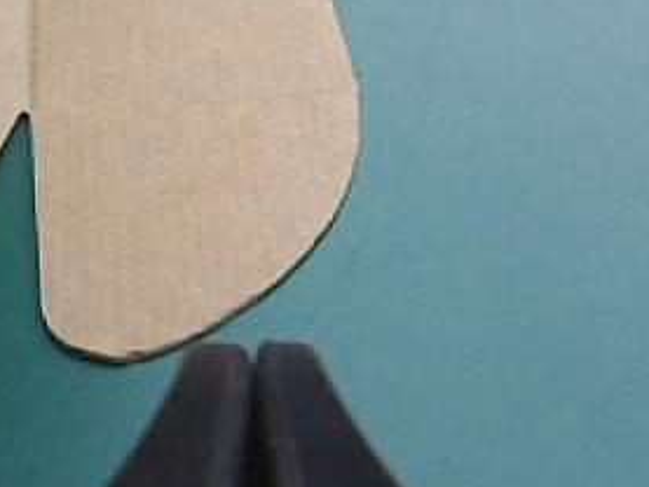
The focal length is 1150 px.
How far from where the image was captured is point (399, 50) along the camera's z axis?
0.362 m

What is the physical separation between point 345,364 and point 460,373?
27 mm

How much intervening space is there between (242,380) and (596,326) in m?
0.194

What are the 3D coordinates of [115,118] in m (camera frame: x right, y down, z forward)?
(-0.061, -0.036, 0.333)

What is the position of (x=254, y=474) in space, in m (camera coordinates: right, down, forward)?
(-0.006, 0.020, 0.101)

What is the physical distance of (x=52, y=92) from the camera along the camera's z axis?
33.9 centimetres

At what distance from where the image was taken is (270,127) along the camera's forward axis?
33.4 centimetres

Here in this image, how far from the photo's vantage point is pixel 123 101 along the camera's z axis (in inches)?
13.32

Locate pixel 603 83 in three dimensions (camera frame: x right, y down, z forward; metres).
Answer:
(0.084, -0.049, 0.355)

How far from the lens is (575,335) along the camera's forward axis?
0.288 meters

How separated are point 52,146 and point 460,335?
12.6cm

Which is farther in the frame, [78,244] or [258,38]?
[258,38]

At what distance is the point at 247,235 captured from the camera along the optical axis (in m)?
0.303

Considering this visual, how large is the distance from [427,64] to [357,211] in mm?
69

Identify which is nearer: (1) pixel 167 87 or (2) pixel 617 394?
(2) pixel 617 394

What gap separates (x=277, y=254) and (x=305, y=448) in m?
0.203

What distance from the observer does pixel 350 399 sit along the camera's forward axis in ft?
0.891

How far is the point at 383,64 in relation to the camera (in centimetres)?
35.7

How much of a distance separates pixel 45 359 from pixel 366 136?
114 millimetres

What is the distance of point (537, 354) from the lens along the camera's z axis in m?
0.283
